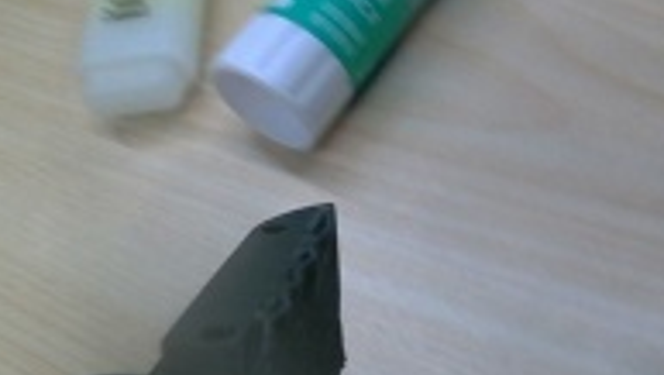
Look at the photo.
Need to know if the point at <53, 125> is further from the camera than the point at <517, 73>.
Yes.

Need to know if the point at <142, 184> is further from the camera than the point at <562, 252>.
Yes.

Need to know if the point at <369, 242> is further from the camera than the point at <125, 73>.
No.

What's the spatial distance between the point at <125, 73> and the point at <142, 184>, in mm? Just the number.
24

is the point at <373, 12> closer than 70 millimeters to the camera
No.

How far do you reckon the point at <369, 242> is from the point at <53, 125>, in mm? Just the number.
83

